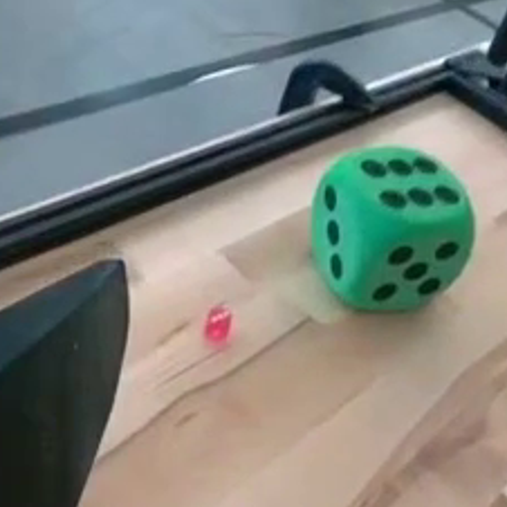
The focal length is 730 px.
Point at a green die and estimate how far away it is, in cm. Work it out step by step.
Position in the image: (391, 216)
Edges: (312, 228), (474, 228)
Size in pixels = 474 - 312 = 162 px
Physical size ≈ 10.2 cm
Distance from the camera = focal length * physical size / size in pixels = 730 * 10.2 / 162 = 46.0 cm
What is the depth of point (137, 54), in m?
2.25
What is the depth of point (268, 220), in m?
0.51
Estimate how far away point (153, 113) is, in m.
2.03
